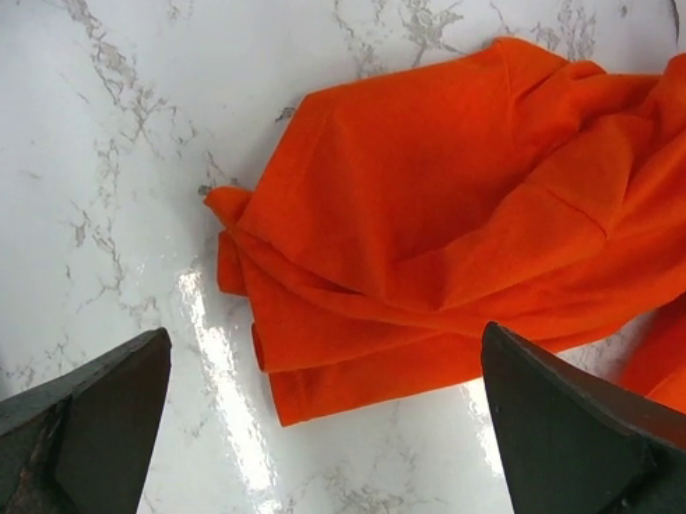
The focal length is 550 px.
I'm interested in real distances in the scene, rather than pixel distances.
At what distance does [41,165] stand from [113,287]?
0.07 metres

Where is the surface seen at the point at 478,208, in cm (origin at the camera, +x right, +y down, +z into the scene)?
(7.3, -2.6, 29.8)

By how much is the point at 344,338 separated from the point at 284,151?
102mm

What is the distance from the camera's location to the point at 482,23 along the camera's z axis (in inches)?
12.61

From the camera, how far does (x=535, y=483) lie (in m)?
0.11

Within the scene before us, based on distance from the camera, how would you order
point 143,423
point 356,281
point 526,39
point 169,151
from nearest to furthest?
point 143,423 → point 356,281 → point 169,151 → point 526,39

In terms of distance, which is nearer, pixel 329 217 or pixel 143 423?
pixel 143 423

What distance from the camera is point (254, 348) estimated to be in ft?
0.92

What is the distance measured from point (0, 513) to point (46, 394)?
1.09 inches

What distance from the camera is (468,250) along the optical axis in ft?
0.85

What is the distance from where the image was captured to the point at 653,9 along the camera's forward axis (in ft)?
1.10

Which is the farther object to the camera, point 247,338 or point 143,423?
point 247,338

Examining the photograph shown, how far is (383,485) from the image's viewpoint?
324mm

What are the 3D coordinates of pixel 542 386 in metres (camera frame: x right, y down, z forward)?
(0.039, 0.025, 0.107)

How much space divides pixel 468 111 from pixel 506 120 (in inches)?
0.84

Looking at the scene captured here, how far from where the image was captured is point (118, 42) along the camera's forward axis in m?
0.29

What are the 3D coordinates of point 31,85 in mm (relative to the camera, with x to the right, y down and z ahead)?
(-166, -91, 287)

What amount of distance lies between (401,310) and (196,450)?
146mm

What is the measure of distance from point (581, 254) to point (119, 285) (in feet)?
0.79

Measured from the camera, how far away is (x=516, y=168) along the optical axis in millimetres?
303

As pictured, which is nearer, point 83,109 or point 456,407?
point 83,109

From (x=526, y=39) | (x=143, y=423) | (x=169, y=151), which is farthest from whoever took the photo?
(x=526, y=39)

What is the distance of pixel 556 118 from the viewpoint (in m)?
0.30
